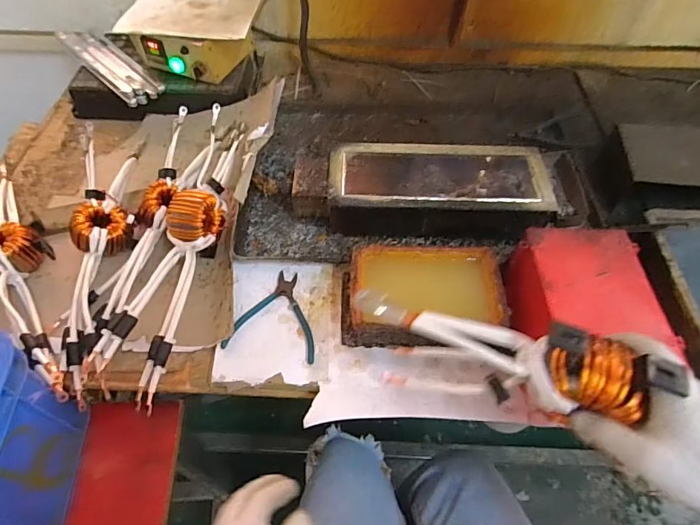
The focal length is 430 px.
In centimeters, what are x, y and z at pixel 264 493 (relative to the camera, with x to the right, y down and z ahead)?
(-8.0, 21.4, 39.6)

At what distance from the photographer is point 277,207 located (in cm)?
74.4

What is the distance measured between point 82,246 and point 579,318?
0.71 meters

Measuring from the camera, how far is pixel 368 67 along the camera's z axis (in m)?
1.03

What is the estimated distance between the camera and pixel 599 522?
3.926ft

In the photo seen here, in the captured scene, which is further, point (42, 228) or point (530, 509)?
point (530, 509)

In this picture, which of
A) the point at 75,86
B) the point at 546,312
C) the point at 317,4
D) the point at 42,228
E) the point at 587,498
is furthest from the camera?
the point at 587,498

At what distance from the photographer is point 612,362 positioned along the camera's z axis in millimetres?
342

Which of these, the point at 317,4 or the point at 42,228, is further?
the point at 317,4

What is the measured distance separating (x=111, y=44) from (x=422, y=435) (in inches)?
52.91

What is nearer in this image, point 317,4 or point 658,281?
point 658,281

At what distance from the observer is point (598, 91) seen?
1010 millimetres

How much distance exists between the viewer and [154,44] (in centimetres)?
85.5

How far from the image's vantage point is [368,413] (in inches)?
20.73

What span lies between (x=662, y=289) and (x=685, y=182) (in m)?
0.23

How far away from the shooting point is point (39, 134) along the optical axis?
86.8cm

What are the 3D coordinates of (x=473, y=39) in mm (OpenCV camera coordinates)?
(292, -527, 1023)

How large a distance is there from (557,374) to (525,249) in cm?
25.0

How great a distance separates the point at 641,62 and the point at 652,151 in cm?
46.4

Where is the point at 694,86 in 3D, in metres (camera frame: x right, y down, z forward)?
(0.821, -0.420, 1.037)

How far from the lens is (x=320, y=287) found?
65.5cm

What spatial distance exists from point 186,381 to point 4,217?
16.92 inches

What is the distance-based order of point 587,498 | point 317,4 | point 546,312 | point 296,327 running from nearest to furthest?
1. point 546,312
2. point 296,327
3. point 317,4
4. point 587,498
